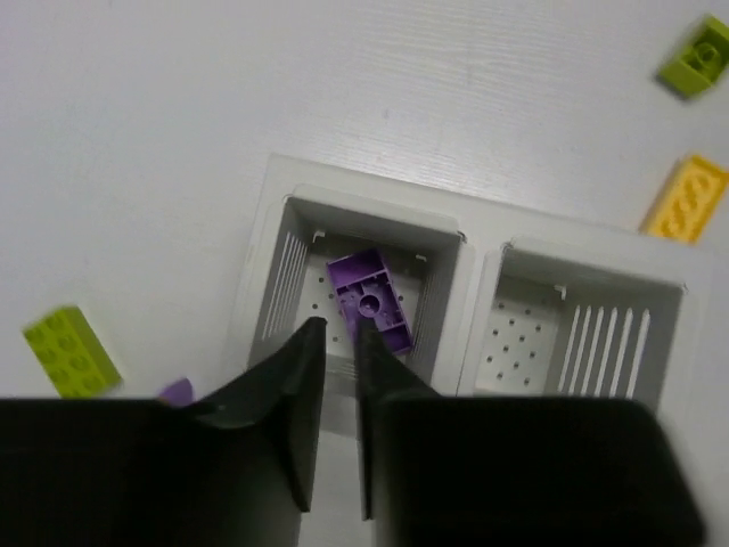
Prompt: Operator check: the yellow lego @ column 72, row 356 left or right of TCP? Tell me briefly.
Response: Left, no doubt.

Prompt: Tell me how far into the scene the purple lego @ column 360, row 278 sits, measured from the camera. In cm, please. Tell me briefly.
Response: Close to 24.7 cm.

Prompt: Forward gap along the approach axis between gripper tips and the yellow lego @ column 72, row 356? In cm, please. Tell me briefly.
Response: Close to 6.3 cm.

